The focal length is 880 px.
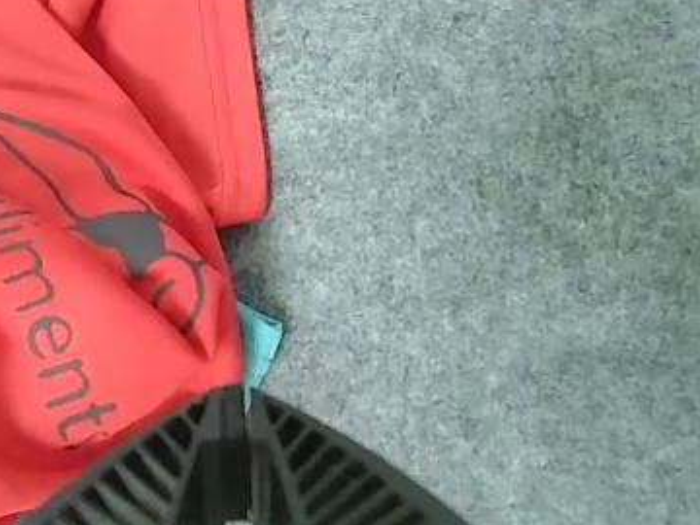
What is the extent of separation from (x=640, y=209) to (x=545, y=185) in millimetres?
29

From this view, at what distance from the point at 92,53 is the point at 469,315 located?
0.14 metres

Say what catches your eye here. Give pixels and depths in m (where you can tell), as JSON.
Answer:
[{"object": "grey tabletop", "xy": [611, 183], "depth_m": 0.276}, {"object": "teal shirt", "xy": [257, 345]}]

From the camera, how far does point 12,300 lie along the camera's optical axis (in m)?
0.21

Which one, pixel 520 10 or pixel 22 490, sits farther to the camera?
pixel 520 10

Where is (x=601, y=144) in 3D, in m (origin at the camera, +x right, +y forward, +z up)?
(0.076, 0.276, 0.036)

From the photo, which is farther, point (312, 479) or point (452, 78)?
point (452, 78)

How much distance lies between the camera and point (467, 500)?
0.28m

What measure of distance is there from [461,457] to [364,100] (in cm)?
11.5

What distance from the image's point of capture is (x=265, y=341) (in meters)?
0.27

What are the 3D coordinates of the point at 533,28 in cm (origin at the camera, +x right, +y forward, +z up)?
(5.6, 27.5, 7.2)

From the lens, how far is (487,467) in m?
0.28

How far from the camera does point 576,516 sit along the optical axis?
27.8 cm

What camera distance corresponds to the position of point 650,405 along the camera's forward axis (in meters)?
0.28

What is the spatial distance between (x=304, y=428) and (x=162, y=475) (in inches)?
0.79

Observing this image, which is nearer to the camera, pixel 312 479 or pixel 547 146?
pixel 312 479

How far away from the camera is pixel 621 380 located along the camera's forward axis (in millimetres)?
278

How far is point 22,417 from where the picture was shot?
8.37 inches
